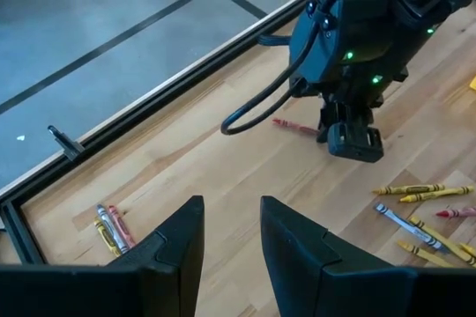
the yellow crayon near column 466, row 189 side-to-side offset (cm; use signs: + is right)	32
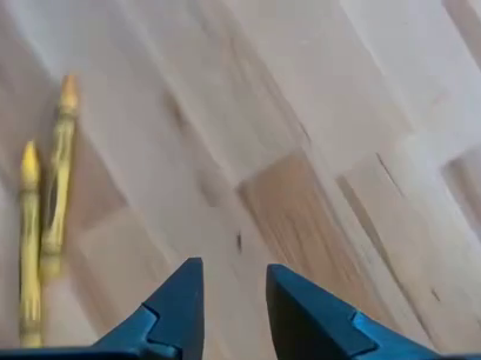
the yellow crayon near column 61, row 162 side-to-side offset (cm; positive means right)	-8
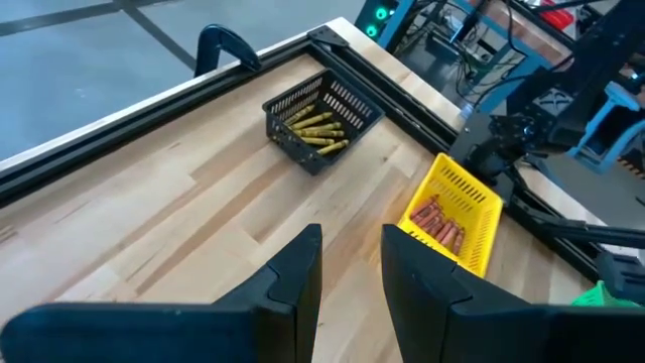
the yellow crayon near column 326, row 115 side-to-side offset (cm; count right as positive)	-1
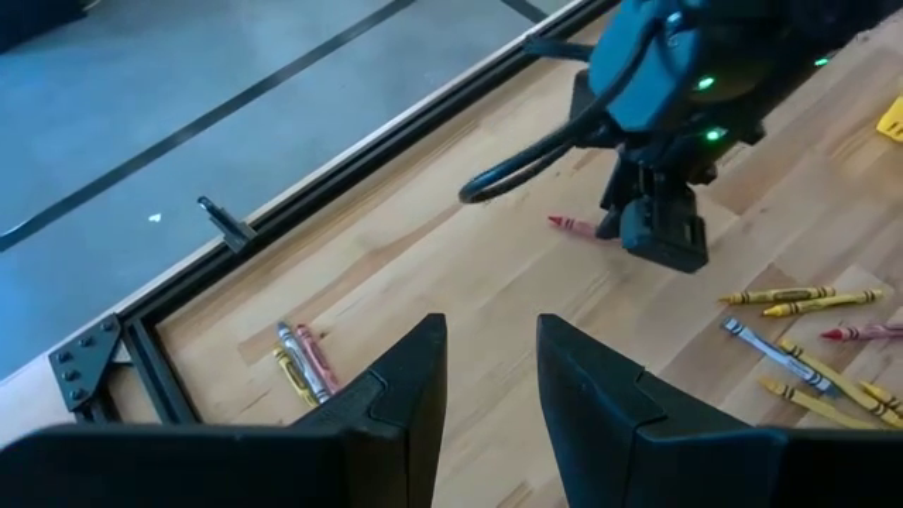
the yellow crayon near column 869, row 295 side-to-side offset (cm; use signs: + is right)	32
